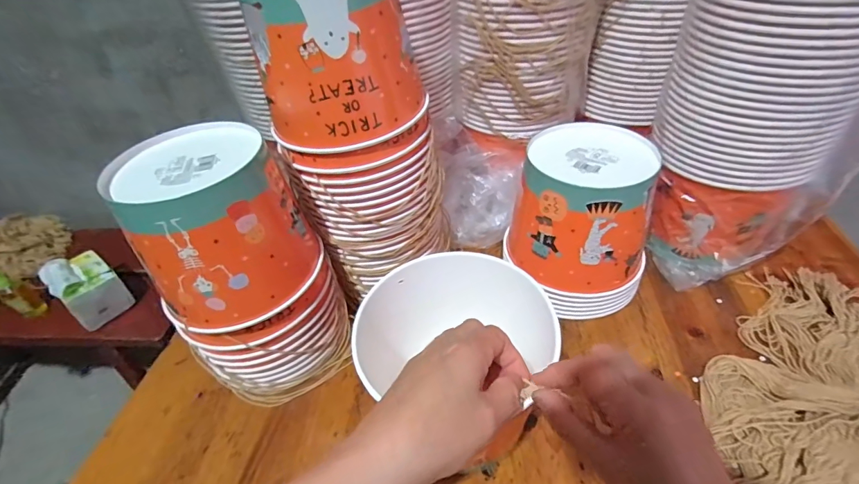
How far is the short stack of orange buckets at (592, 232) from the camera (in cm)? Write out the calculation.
Edges: (582, 122), (582, 319)
True size ≈ 22.9 cm
Size in the image = 319 − 122 = 197 px
Focal length ≈ 410 px
Distance = focal length × true size / size in the image = 410 × 22.9 / 197 = 47.7 cm
